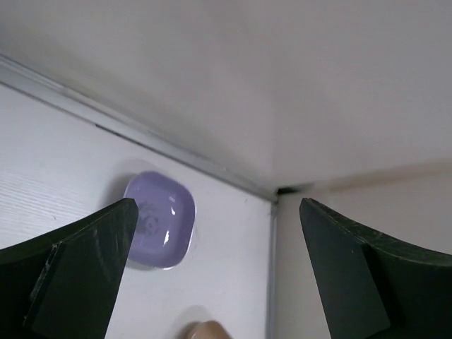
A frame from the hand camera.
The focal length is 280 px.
<question>L/R offset to the lavender plate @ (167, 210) from the tips?</question>
<answer>9.8 centimeters left.</answer>
<question>if the hand moves 10 centimeters straight ahead, does it still fall short of the lavender plate
Answer yes or no.</question>
<answer>Yes.</answer>
